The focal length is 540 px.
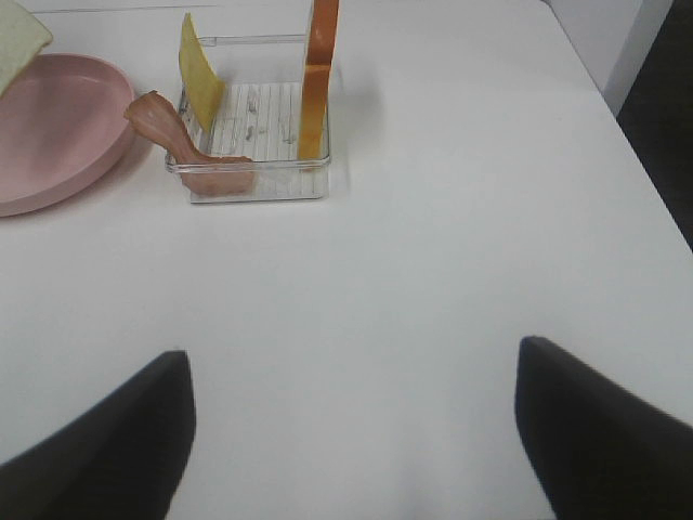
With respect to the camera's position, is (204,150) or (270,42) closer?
(204,150)

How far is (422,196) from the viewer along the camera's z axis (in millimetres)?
466

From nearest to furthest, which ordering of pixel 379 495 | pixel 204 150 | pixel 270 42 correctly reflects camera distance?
pixel 379 495 < pixel 204 150 < pixel 270 42

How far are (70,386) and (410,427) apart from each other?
0.224 metres

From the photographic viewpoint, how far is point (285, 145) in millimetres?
508

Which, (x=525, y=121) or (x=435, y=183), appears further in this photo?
(x=525, y=121)

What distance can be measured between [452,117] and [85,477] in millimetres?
504

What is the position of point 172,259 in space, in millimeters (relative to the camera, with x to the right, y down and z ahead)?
(-137, 15, 426)

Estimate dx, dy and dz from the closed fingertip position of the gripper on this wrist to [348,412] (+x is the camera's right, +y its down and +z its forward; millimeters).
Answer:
(0, 79, 228)

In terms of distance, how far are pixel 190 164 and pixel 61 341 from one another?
6.30 inches

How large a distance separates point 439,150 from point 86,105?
0.347 meters

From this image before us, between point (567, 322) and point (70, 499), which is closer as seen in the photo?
point (70, 499)

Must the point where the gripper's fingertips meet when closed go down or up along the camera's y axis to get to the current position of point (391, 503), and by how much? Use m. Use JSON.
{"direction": "down", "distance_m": 0.120}

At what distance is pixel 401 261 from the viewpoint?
42.3cm

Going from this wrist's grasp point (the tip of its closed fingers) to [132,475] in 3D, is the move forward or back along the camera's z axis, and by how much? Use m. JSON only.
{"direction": "back", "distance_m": 0.031}

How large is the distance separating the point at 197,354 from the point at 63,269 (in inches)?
5.37

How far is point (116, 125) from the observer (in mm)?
513

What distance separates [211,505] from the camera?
315mm

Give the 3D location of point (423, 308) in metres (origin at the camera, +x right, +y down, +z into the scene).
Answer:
(0.056, 0.050, 0.396)

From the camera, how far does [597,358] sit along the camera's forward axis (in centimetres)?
37.2

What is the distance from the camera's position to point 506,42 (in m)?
0.613

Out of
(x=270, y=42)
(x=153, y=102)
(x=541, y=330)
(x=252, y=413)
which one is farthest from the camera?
(x=270, y=42)

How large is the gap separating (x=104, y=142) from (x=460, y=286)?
1.137 feet

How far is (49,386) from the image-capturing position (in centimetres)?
36.1

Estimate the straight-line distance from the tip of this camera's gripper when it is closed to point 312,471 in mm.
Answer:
233

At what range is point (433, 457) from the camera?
0.330 metres

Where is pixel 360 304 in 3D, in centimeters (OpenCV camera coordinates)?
(0.9, 4.7, 39.9)
